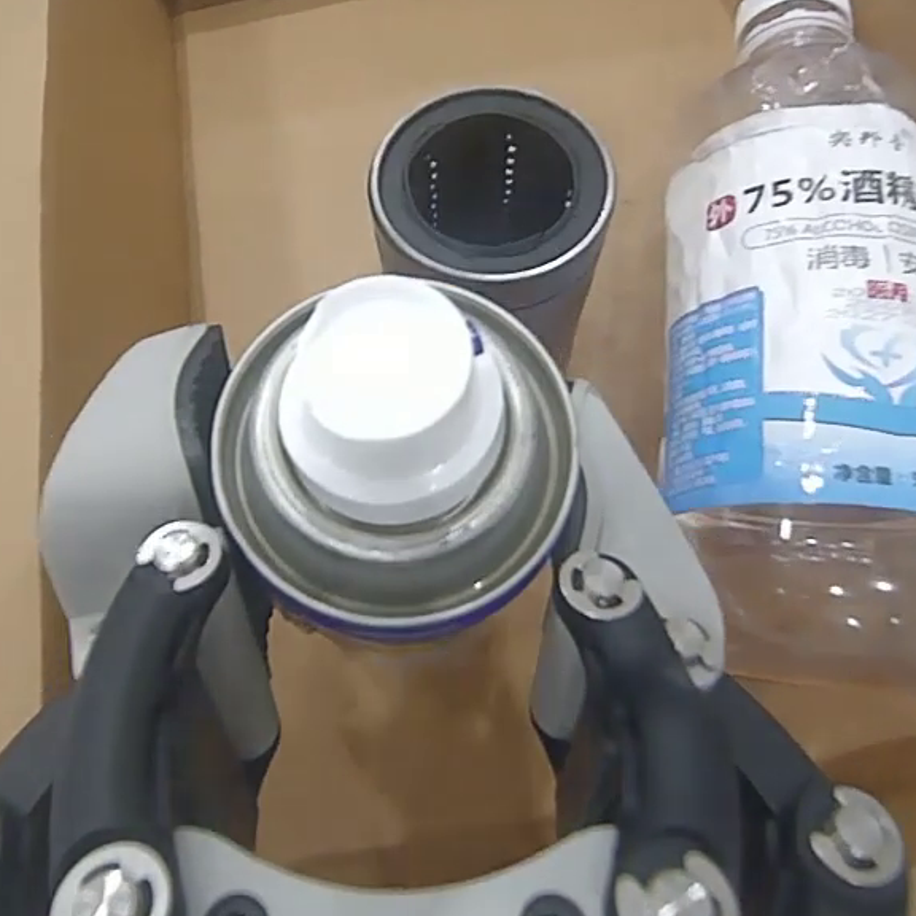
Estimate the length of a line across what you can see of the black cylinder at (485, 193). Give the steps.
Real size: about 5.1 cm
Edges: (385, 139), (596, 254)
Apparent size = sqrt((596 - 385)^2 + (254 - 139)^2) = 240 px
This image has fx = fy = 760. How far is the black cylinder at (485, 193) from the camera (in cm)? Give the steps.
Depth = focal length * real size / apparent size = 760 * 5.1 / 240 = 16.1 cm
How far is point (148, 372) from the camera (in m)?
0.113
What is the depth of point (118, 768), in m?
0.072
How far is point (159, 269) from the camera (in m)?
0.214
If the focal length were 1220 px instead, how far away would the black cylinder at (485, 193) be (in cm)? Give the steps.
Depth = focal length * real size / apparent size = 1220 * 5.1 / 240 = 25.9 cm
